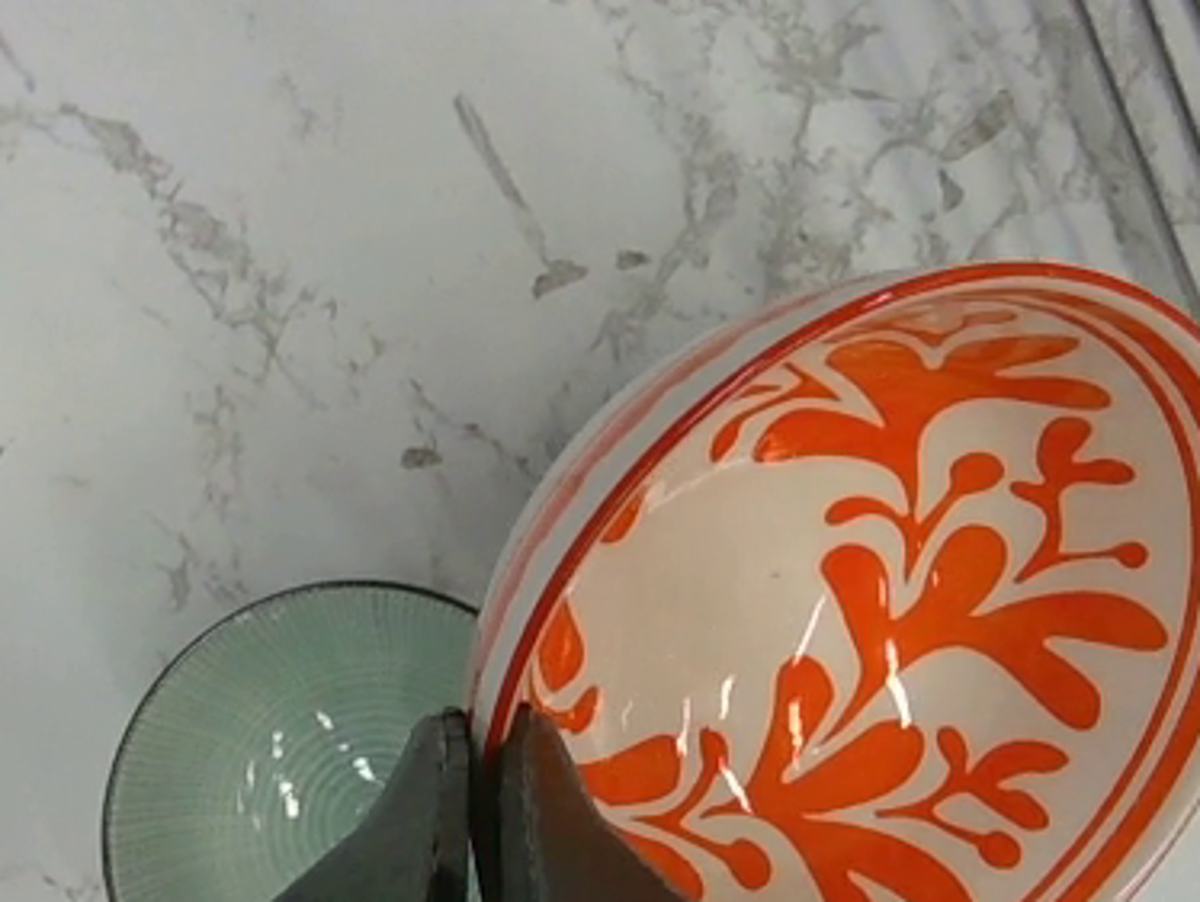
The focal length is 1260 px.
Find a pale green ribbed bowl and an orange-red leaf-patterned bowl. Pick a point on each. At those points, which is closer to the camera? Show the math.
Pale green ribbed bowl: pixel (261, 752), depth: about 31.2 cm
Orange-red leaf-patterned bowl: pixel (880, 608), depth: about 19.6 cm
Depths: 19.6 < 31.2
Answer: orange-red leaf-patterned bowl
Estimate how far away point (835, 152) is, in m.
0.349
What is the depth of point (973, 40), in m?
0.353
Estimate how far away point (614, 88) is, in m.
0.348
